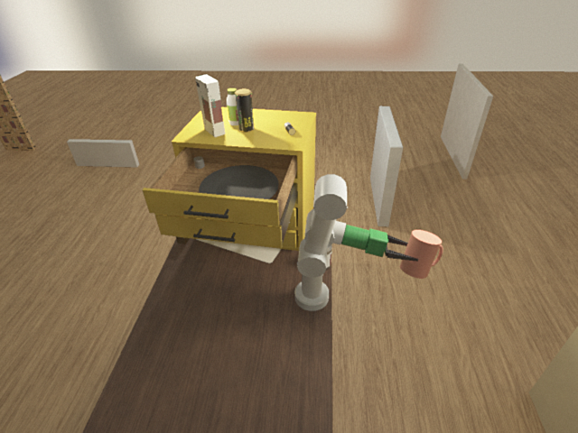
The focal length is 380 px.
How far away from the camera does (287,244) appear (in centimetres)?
141.5

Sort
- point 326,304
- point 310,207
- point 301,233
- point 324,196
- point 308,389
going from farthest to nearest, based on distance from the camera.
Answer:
point 310,207 > point 301,233 > point 326,304 > point 308,389 > point 324,196

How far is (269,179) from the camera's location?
121.6 centimetres

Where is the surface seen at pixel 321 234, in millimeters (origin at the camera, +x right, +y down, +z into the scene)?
(91, 49, 1041)

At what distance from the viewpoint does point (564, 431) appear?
1.503 m

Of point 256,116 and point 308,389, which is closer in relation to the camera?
point 308,389

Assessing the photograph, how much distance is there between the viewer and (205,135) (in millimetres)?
1276

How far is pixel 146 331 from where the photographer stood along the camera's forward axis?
1172 mm

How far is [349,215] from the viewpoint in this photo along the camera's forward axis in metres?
2.851

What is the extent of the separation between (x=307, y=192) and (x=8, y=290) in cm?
211.0

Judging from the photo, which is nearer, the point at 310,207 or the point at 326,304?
the point at 326,304

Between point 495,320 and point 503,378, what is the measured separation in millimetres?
348

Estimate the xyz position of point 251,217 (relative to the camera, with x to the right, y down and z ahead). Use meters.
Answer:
(-0.104, 0.004, 1.043)

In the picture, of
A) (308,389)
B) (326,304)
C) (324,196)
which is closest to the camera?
(324,196)

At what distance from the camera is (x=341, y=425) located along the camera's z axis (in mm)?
1664

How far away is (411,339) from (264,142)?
138.7 cm

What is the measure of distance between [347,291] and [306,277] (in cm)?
117.1

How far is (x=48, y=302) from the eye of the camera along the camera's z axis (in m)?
2.250

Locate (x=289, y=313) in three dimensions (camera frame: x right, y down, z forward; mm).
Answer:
(1, 313, 1213)

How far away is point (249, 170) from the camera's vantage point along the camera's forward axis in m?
1.261

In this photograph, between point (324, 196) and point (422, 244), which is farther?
point (422, 244)

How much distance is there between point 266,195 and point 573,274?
87.32 inches

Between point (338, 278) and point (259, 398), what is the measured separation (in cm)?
140.8
